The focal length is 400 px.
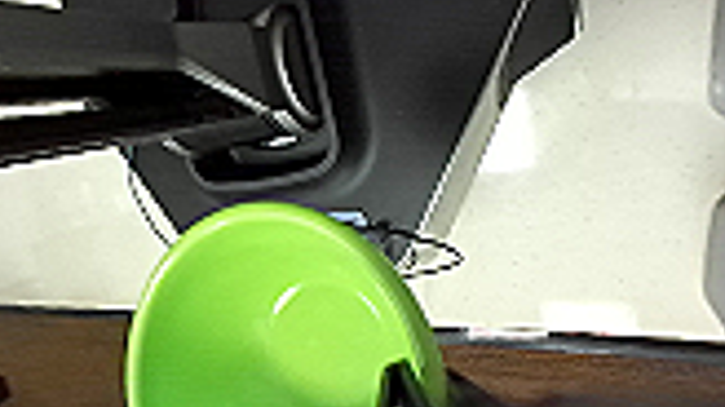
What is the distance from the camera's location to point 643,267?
657mm

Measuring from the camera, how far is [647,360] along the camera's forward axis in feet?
2.257

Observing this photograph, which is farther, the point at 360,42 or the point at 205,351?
the point at 360,42

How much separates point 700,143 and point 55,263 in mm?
1829

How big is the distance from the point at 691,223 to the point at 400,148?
522 mm

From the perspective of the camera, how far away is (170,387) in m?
0.161

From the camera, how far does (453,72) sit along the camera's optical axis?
0.376 m

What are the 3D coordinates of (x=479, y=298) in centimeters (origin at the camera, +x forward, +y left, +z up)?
(76.9, -22.4, -18.3)

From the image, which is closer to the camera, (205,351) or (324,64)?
(205,351)

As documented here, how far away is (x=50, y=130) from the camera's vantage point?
0.737 feet

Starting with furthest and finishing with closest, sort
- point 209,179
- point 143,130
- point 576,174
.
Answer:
1. point 576,174
2. point 209,179
3. point 143,130

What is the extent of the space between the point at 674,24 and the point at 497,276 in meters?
0.465

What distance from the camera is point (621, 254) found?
2.177 feet

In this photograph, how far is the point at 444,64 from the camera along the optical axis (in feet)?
1.238

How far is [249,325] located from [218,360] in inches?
0.74

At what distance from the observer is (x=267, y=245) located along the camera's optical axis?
0.167m

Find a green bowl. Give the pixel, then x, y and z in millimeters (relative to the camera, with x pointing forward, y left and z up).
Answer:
(276, 320), at (180, 39, -53)

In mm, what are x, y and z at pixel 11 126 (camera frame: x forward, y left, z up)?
(208, 185, 41)
